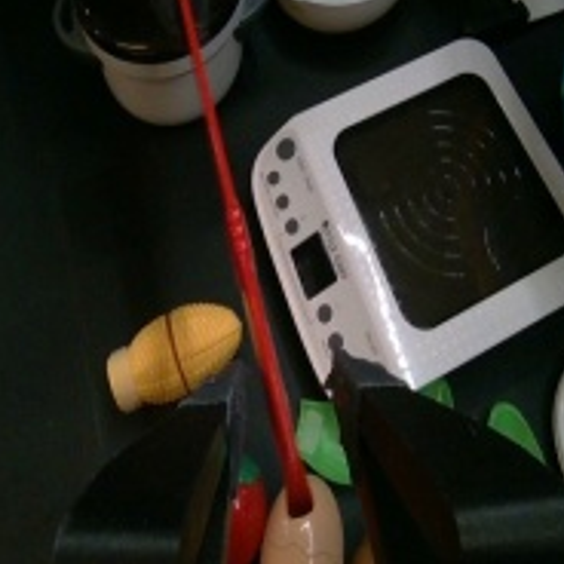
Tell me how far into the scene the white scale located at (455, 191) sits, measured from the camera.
32.1 cm
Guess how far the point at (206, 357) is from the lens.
28.5 cm
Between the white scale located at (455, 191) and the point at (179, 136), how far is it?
20.4 cm
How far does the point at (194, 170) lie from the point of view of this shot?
36.4 cm
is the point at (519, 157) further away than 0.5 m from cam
no
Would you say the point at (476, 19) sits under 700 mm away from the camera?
yes
